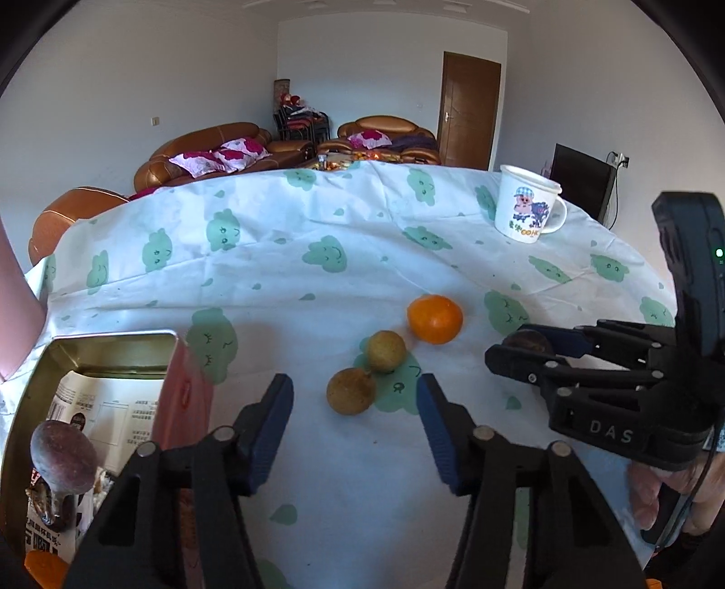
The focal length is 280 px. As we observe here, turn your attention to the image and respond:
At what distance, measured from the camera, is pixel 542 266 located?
294 mm

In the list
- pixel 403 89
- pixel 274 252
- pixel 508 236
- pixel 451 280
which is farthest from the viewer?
pixel 403 89

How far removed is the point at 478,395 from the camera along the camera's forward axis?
0.161m

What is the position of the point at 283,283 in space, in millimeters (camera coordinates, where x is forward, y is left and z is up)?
(243, 64, 24)

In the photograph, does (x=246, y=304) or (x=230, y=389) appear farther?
(x=246, y=304)

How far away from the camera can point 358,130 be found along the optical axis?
3243 mm

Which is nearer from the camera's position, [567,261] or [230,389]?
[230,389]

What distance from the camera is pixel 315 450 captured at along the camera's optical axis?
134 millimetres

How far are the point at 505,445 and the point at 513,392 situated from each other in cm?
11.5

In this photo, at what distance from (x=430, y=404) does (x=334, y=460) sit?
0.068 m

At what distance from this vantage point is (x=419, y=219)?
36.4 cm

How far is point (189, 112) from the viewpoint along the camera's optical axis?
2.016 metres

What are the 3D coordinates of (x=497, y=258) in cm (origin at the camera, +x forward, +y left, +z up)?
(29.5, -17.0, 6.1)

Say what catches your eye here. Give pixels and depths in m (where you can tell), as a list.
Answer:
- dark fruit (528,339): 0.152 m
- pink kettle (12,317)
- pink tin (181,398): 0.115 m

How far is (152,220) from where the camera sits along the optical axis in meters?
0.279

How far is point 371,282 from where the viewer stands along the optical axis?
248 millimetres

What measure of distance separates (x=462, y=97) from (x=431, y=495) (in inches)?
180.74

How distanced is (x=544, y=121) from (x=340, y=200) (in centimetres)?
320.1
